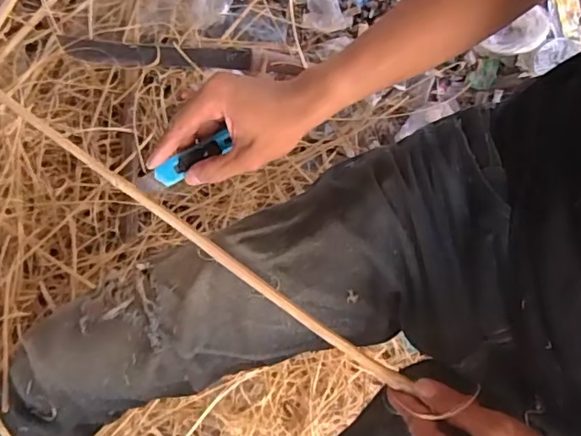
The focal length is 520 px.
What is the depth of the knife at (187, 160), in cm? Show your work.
Edge pixels: (142, 189), (230, 134)
Actual span across the view ~ 9.5 cm
Span in the image = sqrt((230 - 142)**2 + (189 - 134)**2) = 104 px
Depth = focal length * actual span / span in the image = 520 * 9.5 / 104 = 47.5 cm
